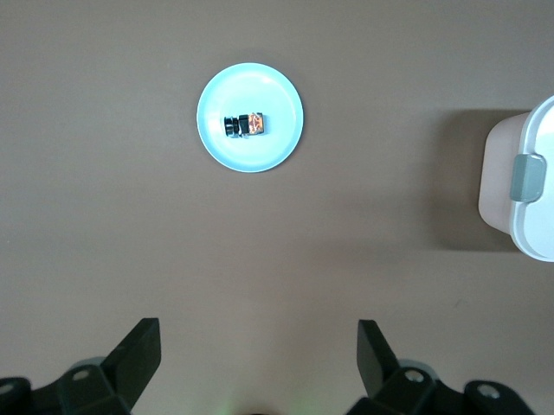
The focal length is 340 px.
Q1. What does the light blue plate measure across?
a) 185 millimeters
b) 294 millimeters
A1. a)

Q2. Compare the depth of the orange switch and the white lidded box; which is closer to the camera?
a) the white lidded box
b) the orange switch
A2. a)

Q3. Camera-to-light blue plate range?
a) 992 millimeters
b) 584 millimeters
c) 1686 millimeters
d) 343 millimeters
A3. b)

